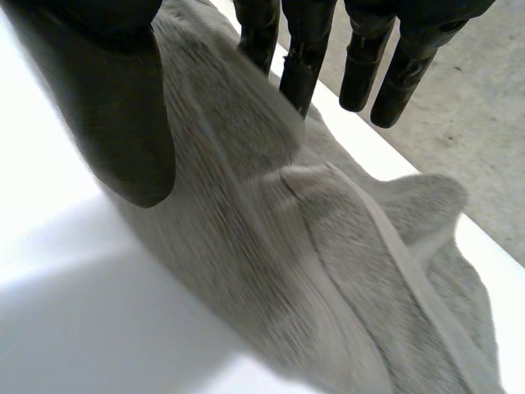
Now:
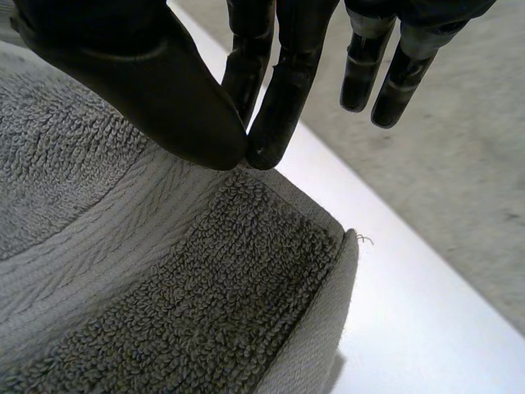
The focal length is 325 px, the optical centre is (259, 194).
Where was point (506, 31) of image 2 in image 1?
out of view
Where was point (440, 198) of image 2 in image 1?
[500, 193]
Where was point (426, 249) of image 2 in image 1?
[487, 238]
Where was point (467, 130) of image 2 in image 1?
out of view
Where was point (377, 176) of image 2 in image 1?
[440, 172]
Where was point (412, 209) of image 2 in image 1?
[472, 203]
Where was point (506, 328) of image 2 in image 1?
out of view
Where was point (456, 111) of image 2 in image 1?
[522, 115]
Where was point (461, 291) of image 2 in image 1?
[522, 275]
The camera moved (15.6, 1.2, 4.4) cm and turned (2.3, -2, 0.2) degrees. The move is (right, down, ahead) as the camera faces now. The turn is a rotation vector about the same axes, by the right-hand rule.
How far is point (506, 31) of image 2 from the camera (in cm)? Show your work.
Same point in image 1: out of view, so can't triangulate
Depth ≈ 41.4 cm
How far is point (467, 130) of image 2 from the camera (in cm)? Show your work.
Same point in image 1: out of view, so can't triangulate
Depth ≈ 45.1 cm
